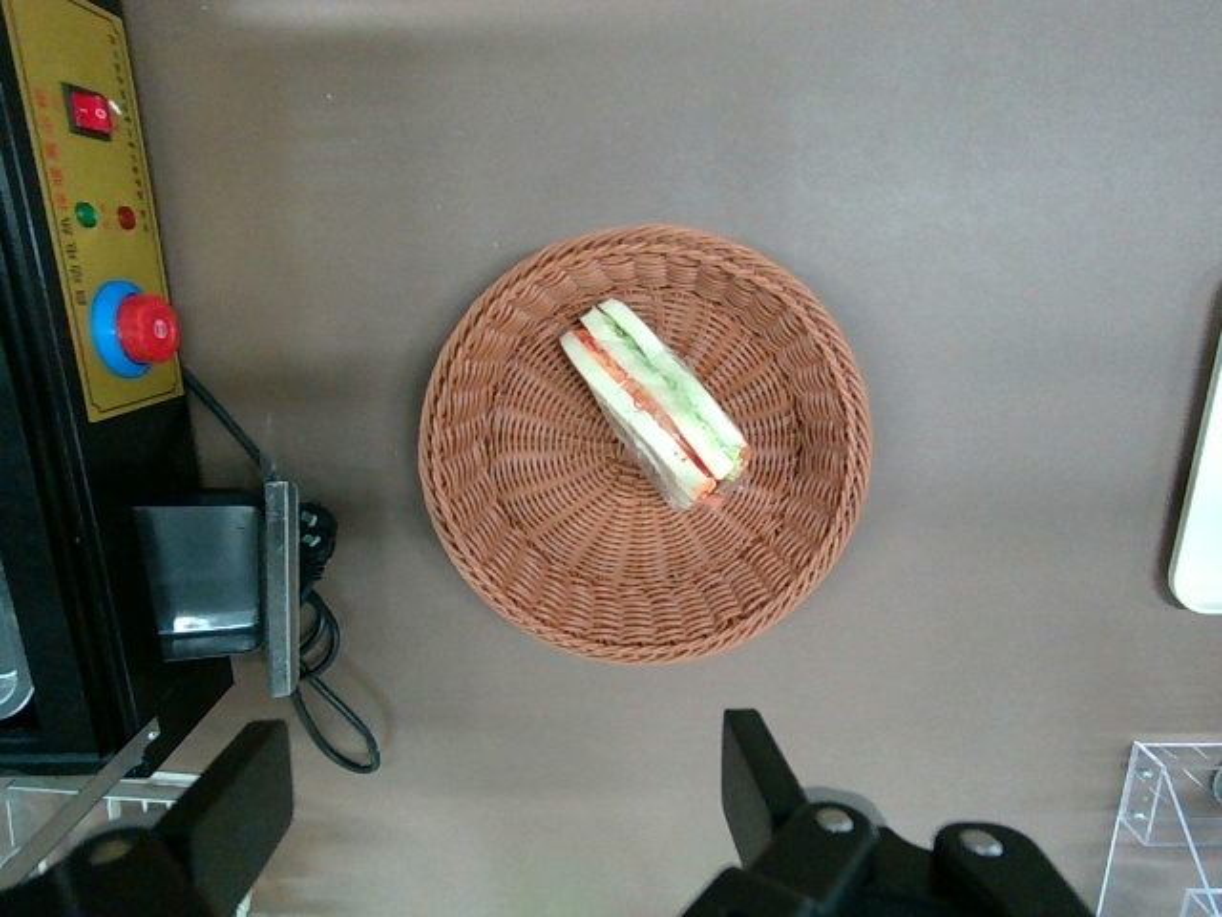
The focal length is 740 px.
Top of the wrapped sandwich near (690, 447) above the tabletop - 13.2 centimetres
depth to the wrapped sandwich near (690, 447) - 41.0 centimetres
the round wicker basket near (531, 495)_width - 28.7 centimetres
